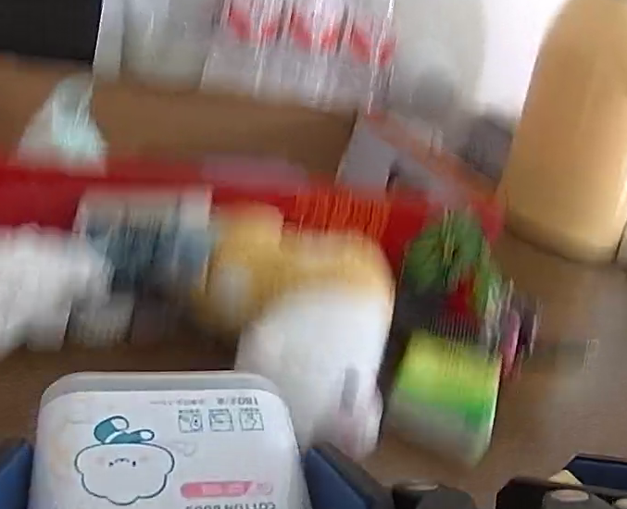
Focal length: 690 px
Question: Estimate the distance between the camera and pixel <320, 303>. Reply in plain English.
Answer: Pixel <320, 303> is at a depth of 0.290 m.

Question: distance from camera to pixel <403, 231>? Reply in plain English.
Answer: Along the camera's viewing axis, pixel <403, 231> is 0.398 m out.

Question: how far is pixel <333, 177> from pixel <320, 303> in real life
Reply in plain English.
Answer: The real-world distance between pixel <320, 303> and pixel <333, 177> is approximately 0.342 m.

